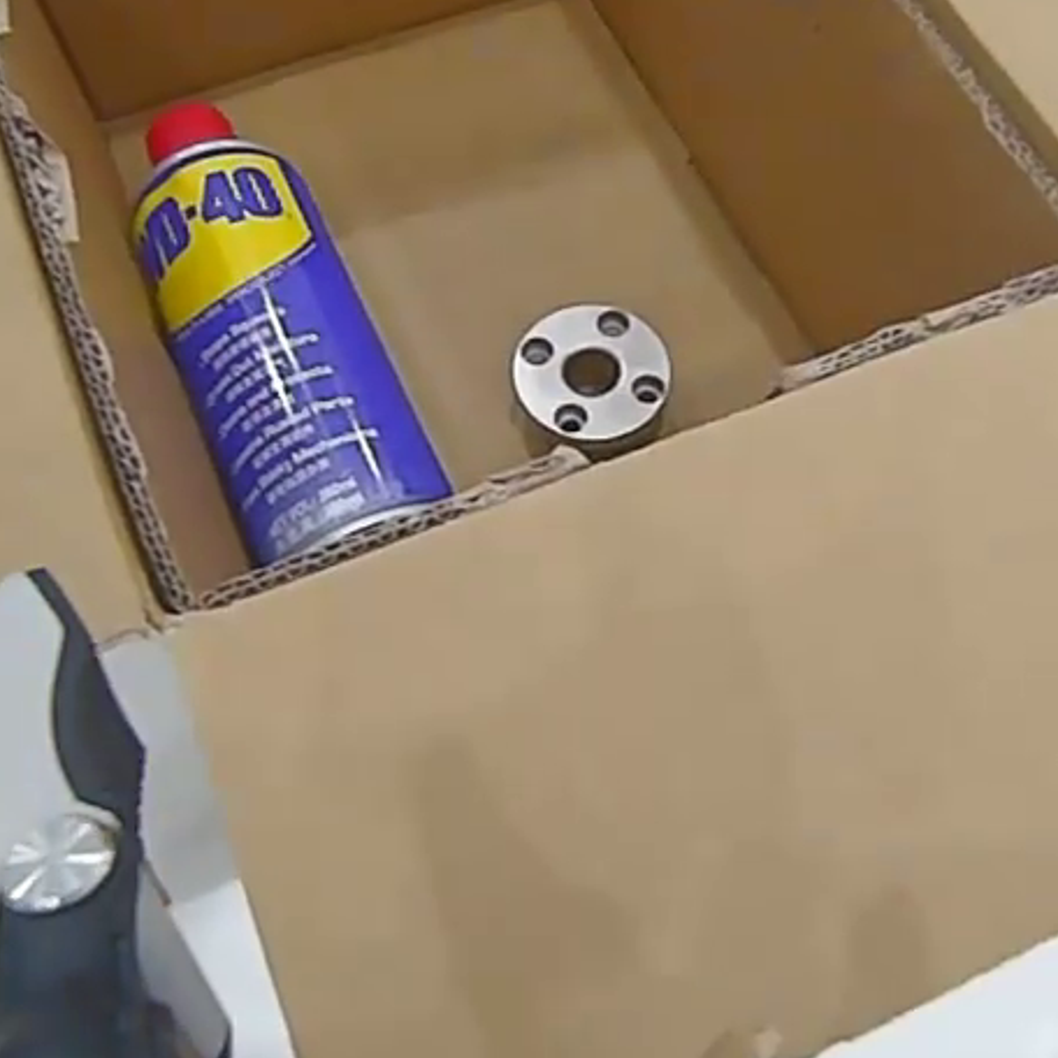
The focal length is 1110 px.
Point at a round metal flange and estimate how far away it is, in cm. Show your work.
Pixel: (592, 372)
Edges: (521, 341), (664, 413)
Size in pixels = sqrt((664 - 521)^2 + (413 - 341)^2) = 160 px
True size ≈ 5.9 cm
Distance = focal length * true size / size in pixels = 1110 * 5.9 / 160 = 40.9 cm
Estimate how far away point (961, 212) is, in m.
0.31
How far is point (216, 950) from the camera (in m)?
0.34
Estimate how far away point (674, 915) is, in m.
0.20
